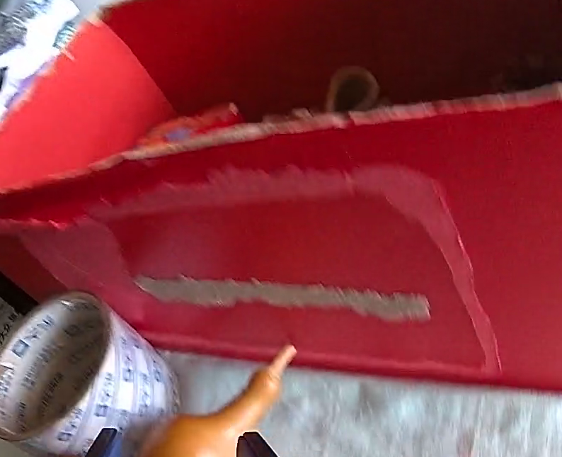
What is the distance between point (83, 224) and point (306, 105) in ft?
0.682

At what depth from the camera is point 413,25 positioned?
27.9 cm

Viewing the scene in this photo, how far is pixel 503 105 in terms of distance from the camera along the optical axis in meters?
0.097

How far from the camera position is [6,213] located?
0.630ft

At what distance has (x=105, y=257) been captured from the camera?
19.8 cm

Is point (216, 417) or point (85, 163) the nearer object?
point (216, 417)

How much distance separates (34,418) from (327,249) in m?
0.191

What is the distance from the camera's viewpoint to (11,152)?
10.52 inches

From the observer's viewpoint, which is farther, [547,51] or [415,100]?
[415,100]

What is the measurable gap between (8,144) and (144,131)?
0.376ft

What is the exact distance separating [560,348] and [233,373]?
150 mm

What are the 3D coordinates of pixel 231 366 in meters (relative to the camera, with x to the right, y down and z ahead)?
(-0.023, 0.065, 0.245)

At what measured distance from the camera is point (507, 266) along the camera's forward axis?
13.0 cm

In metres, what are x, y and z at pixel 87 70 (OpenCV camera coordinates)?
(-0.121, -0.107, 0.319)

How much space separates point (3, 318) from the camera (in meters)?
1.240

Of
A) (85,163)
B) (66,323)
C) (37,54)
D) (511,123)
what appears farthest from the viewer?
(37,54)

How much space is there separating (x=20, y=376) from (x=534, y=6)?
0.334 meters

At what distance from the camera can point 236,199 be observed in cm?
14.4

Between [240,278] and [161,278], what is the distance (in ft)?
0.120

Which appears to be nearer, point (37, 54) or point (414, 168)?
point (414, 168)

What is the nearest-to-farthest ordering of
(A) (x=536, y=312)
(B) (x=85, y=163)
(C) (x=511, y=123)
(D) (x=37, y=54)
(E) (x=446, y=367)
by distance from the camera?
(C) (x=511, y=123) < (A) (x=536, y=312) < (E) (x=446, y=367) < (B) (x=85, y=163) < (D) (x=37, y=54)

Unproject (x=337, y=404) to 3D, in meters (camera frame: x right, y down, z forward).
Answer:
(0.025, 0.072, 0.210)

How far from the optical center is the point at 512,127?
99 millimetres
